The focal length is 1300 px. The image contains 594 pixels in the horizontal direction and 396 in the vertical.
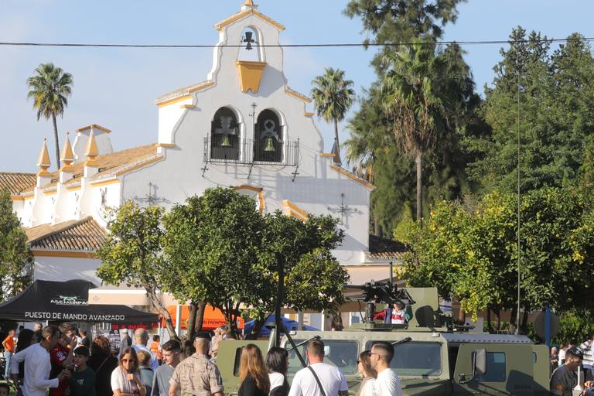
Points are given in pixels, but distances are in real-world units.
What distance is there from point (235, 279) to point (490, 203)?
1080cm

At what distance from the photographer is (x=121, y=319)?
1243 inches

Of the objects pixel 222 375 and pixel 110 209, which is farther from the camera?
pixel 110 209

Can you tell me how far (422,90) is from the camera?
62775 millimetres

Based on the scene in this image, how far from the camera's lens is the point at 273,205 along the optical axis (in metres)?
59.9

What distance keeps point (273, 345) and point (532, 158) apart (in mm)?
37291

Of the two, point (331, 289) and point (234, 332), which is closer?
point (234, 332)

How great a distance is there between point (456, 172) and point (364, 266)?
753 inches

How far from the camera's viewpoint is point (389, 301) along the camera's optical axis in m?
16.2

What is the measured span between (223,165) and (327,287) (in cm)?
1931

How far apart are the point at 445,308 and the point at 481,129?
4063 cm

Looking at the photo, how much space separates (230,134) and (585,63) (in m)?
18.0

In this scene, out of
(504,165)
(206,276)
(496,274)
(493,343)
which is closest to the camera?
(493,343)

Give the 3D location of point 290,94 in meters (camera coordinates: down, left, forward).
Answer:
(-4.82, 0.31, 60.64)

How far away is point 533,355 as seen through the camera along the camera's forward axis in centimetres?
1450

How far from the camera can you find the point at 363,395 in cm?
1122

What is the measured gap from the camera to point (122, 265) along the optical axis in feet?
147

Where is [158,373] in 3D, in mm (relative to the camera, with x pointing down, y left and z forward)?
(1861, 1460, 13720)

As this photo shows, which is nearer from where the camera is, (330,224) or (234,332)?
(234,332)

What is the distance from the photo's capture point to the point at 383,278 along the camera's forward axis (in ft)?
172

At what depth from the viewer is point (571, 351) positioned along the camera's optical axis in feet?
51.1

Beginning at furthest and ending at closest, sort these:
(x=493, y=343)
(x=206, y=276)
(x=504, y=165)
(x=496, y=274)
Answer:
1. (x=504, y=165)
2. (x=206, y=276)
3. (x=496, y=274)
4. (x=493, y=343)

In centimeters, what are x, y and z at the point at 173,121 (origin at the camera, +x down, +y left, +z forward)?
(-350, 567, 5965)
